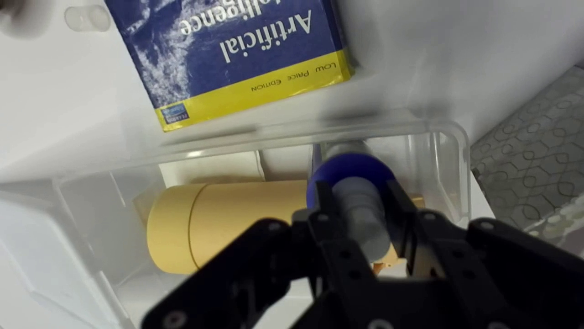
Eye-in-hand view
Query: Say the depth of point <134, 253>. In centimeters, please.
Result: about 36.0 cm
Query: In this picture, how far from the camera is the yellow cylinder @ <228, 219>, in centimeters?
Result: about 30.2 cm
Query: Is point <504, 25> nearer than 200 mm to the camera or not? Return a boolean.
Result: false
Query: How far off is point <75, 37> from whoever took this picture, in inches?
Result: about 13.8 in
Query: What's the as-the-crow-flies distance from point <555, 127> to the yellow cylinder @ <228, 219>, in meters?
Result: about 0.260 m
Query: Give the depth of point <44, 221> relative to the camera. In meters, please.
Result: about 0.301 m
